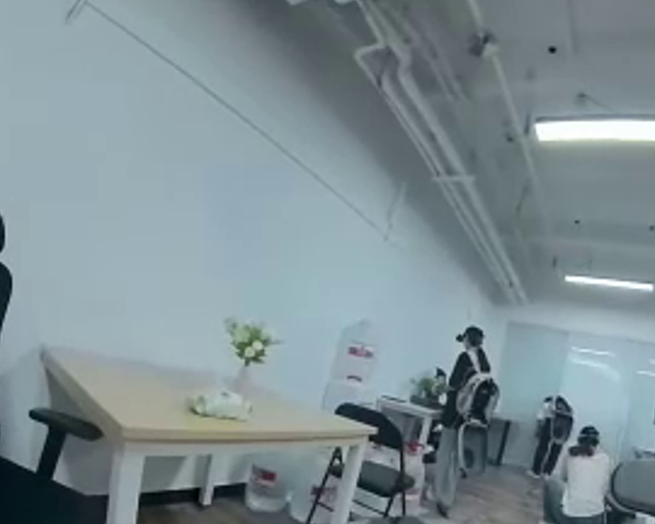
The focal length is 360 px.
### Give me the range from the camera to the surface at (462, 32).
approx. 101.2 inches

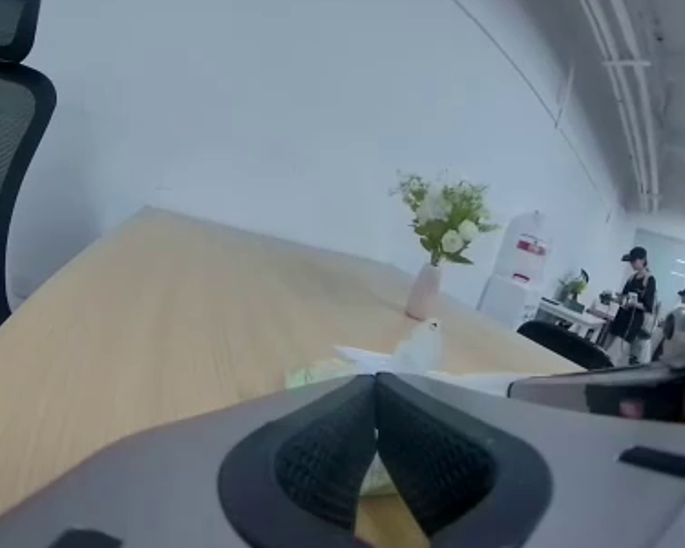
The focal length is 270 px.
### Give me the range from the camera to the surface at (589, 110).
approx. 67.0 inches

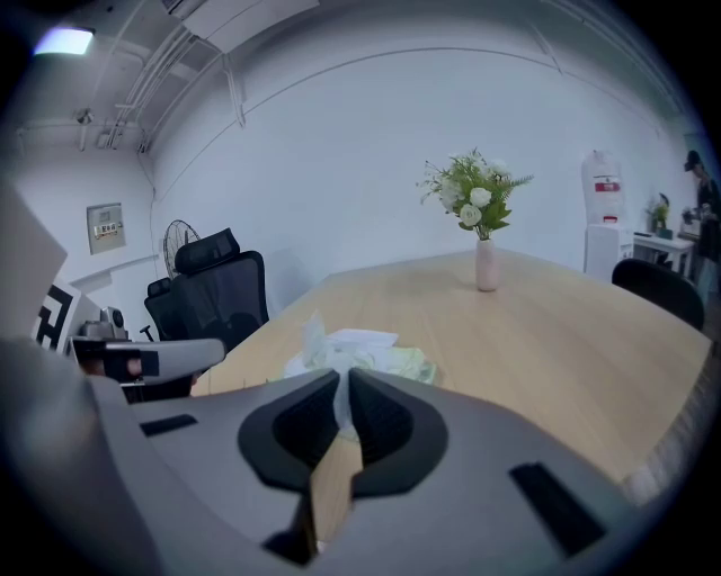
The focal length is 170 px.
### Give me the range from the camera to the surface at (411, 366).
approx. 6.0 inches

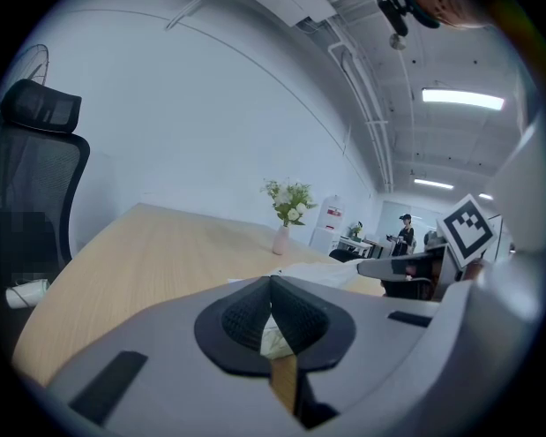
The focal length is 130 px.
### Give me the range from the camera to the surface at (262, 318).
approx. 3.5 inches

